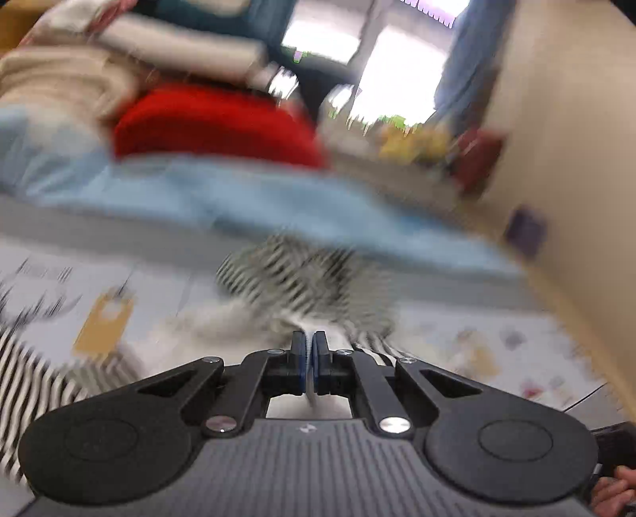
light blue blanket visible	YES.
